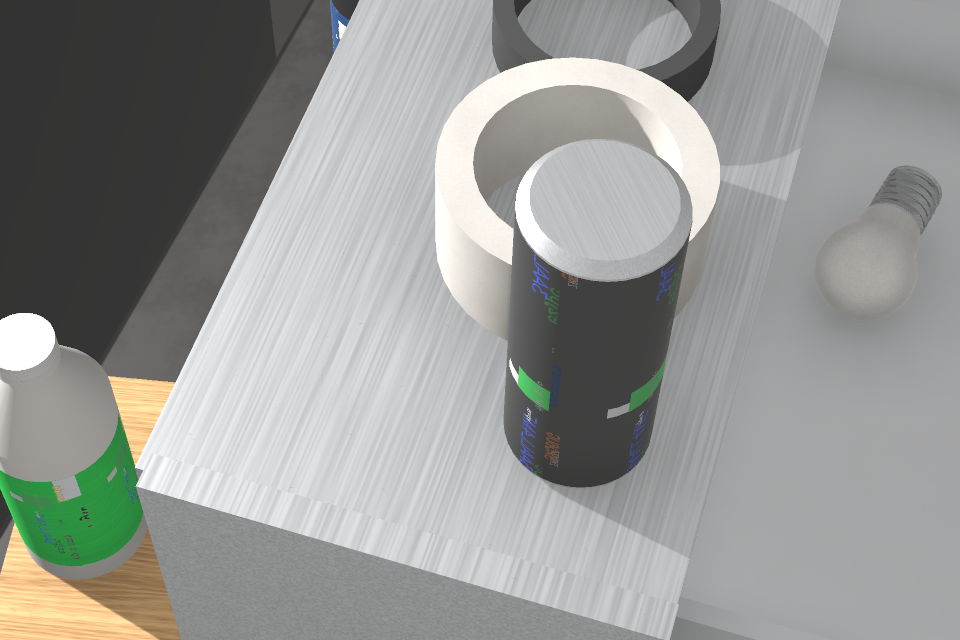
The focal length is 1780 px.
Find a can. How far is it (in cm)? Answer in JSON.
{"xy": [592, 308], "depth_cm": 52.8}
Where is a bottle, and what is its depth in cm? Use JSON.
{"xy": [64, 454], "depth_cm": 79.8}
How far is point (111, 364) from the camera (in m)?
0.967
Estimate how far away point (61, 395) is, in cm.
78.8
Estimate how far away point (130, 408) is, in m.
0.950
